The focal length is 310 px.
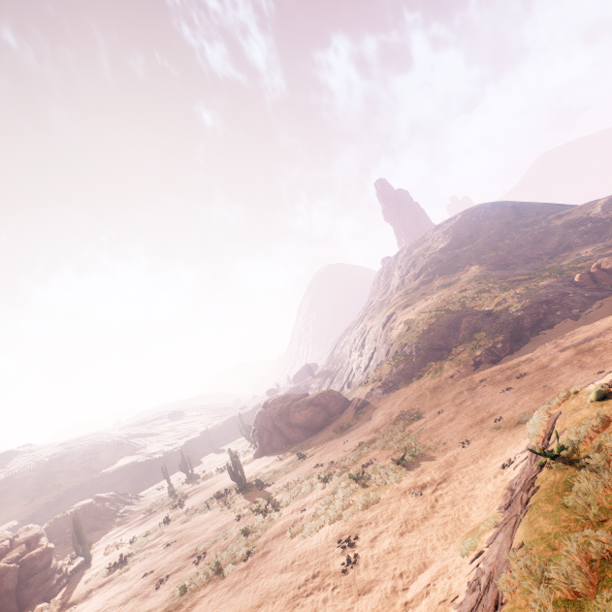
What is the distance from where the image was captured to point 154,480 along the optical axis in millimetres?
56472

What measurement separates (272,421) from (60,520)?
24061mm

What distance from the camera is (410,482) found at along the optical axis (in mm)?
12131

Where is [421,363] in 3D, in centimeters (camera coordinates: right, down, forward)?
(1075, 535, 2888)

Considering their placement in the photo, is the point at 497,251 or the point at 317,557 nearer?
the point at 317,557

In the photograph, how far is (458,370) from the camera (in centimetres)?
2431

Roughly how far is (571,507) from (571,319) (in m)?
27.3

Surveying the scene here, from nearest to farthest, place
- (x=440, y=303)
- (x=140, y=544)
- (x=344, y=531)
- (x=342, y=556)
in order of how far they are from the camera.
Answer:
(x=342, y=556) → (x=344, y=531) → (x=140, y=544) → (x=440, y=303)

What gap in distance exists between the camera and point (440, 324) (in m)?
31.9

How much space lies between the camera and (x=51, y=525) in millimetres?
31744

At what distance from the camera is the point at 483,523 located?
7.88 meters

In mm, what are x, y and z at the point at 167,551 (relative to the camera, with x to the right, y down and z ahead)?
(-7645, 13542, 17131)

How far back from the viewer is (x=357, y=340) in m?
59.7

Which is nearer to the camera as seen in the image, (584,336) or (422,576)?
(422,576)

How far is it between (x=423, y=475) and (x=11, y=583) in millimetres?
23356

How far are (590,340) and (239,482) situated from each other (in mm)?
25130

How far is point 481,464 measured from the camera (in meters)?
11.0

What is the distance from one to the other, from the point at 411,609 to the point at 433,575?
0.95 meters

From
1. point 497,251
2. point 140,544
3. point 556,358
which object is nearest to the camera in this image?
point 556,358

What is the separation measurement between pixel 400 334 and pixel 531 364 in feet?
54.5

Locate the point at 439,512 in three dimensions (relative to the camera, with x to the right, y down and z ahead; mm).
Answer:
(4094, 6327, 9490)

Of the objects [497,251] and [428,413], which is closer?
[428,413]

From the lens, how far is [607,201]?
4592cm
